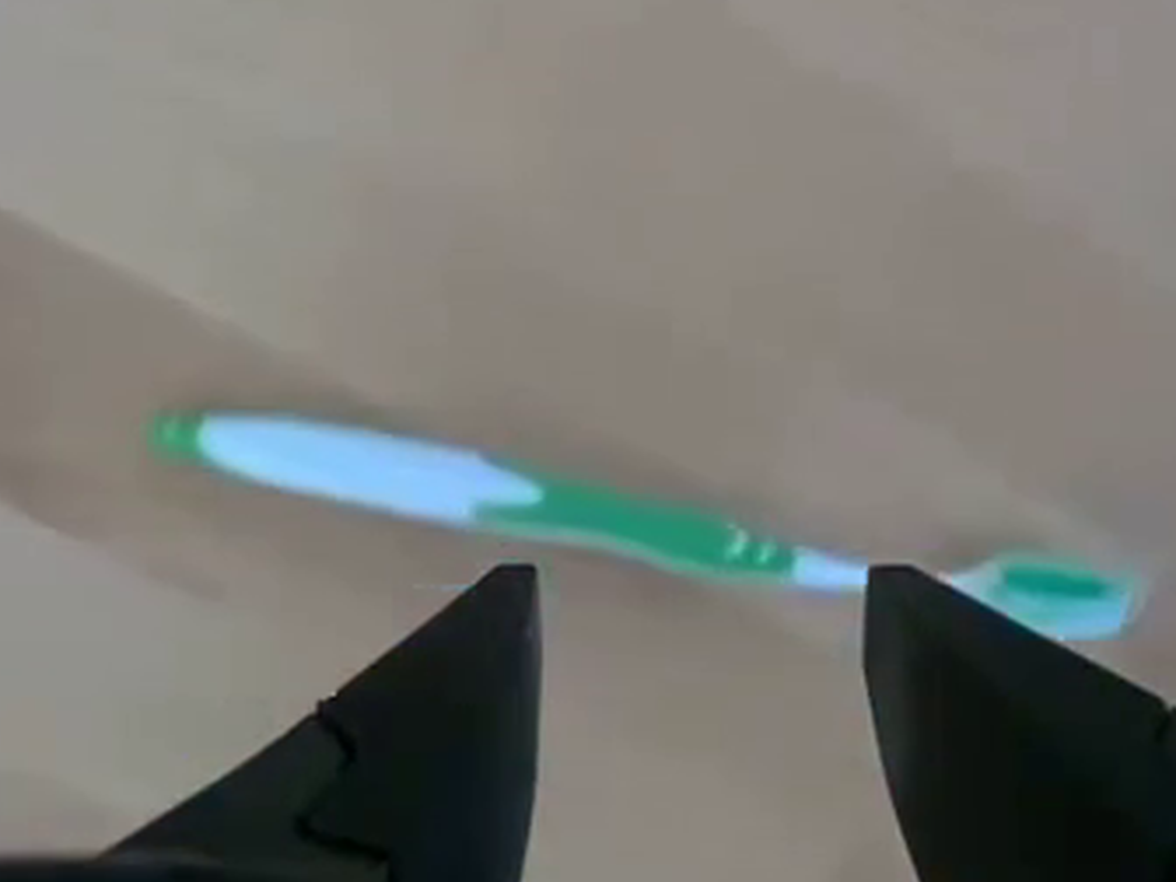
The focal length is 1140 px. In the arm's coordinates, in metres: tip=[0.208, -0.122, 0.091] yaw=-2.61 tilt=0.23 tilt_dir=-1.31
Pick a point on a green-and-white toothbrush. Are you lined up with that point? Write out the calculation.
Green-and-white toothbrush: pixel (621, 516)
Where the gripper would land: (633, 441)
Gap right in the image: about -0.001 m
Gap up in the image: about -0.014 m
Image right, in the arm's axes = (cos(yaw), sin(yaw)) = (cos(-2.61), sin(-2.61)) = (-0.862, -0.507)
Image up, in the arm's axes = (-sin(yaw), cos(yaw)) = (0.507, -0.862)
Move = gap right * image right + gap up * image up = -0.001 * (-0.862, -0.507) + (-0.014) * (0.507, -0.862) = (-0.006, 0.013) m
New position = tip + move = (0.208, -0.122) + (-0.006, 0.013) = (0.202, -0.109) m
Length of the move = sqrt((-0.006)^2 + 0.013^2) = 0.014 m
Lined up (within 0.02 m)? 0.014 < 0.02, so yes
